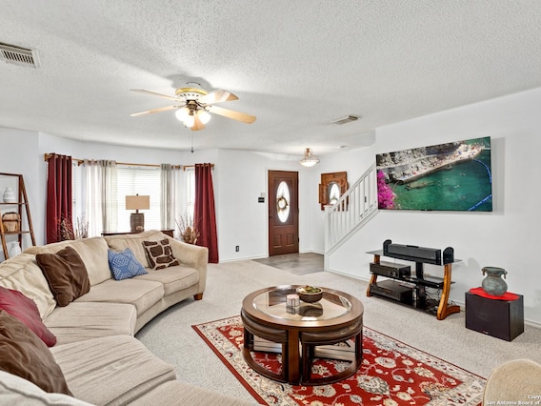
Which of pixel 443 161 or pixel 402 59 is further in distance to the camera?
pixel 443 161

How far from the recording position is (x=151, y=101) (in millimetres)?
3448

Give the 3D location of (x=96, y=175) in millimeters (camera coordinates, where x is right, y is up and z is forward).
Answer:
(-3373, 526, 5963)

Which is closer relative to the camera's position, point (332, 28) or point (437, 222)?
point (332, 28)

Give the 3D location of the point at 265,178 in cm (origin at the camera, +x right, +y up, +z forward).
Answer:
(-13, 57, 735)

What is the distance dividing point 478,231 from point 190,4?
3875 mm

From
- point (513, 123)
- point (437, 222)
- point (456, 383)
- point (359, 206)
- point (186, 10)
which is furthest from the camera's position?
point (359, 206)

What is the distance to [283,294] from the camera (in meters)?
3.09

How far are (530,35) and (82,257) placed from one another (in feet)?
14.0

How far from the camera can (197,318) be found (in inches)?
138

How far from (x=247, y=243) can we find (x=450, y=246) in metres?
4.14

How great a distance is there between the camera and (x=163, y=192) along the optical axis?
6.70 m

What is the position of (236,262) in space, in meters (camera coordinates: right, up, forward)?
(-0.73, -1.27, 6.66)

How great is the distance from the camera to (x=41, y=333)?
5.99 ft

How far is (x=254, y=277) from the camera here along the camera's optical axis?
5401 mm

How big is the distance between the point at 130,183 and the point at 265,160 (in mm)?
2993

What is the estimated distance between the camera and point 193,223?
21.9ft

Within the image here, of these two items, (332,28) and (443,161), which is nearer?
(332,28)

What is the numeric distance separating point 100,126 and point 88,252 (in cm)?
215

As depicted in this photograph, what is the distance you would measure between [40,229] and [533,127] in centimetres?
689

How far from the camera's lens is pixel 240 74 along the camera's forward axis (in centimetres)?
275

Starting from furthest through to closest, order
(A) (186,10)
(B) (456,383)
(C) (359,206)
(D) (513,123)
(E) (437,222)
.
(C) (359,206) → (E) (437,222) → (D) (513,123) → (B) (456,383) → (A) (186,10)

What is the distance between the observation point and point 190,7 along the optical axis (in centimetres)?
178
